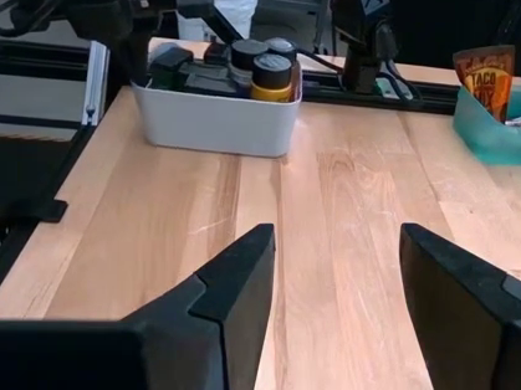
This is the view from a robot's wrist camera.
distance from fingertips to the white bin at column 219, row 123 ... 0.362 m.
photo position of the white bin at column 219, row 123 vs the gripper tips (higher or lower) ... Higher.
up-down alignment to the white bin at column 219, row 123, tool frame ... 0.055 m down.
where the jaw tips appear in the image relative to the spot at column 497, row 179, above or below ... Below.
